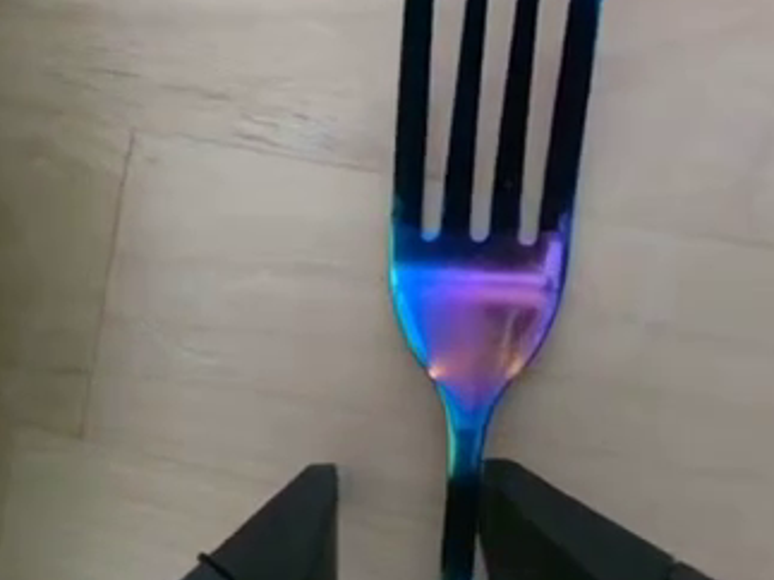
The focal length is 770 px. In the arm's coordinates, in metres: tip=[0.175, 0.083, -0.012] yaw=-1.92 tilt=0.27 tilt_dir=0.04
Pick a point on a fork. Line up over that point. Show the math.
Fork: at (482, 310)
Where the gripper would land: (411, 483)
Error right in the picture ~ 0.009 m
Error up in the picture ~ 0.026 m
Picture right, in the arm's axes = (cos(yaw), sin(yaw)) = (cos(-1.92), sin(-1.92)) = (-0.342, -0.940)
Picture up, in the arm's axes = (-sin(yaw), cos(yaw)) = (0.940, -0.342)
Move = error right * picture right + error up * picture up = 0.009 * (-0.342, -0.940) + 0.026 * (0.940, -0.342) = (0.021, -0.017) m
Target = tip + move = (0.175, 0.083) + (0.021, -0.017) = (0.196, 0.066) m
Length of the move = sqrt(0.021**2 + (-0.017)**2) = 0.027 m
Lined up before moving (within 0.02 m)? 0.027 >= 0.02, so no
